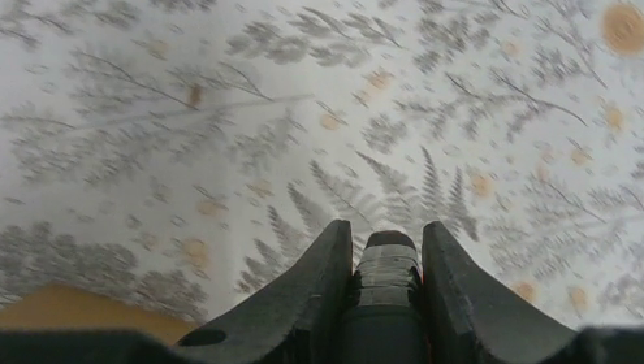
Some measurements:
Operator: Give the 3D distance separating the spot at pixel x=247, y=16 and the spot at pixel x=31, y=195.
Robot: The distance is about 0.156 m.
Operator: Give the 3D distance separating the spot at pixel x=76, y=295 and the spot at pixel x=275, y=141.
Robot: The distance is about 0.138 m.
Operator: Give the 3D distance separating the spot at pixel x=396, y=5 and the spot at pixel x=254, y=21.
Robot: The distance is about 0.091 m.
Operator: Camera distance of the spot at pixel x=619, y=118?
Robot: 0.383 m from the camera.
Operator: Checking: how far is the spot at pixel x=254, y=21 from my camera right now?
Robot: Around 0.345 m.
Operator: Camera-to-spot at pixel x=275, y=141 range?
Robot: Close to 0.345 m.
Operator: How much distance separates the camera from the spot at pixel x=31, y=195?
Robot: 0.325 m.
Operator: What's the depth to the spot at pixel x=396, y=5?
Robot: It's 0.358 m away.
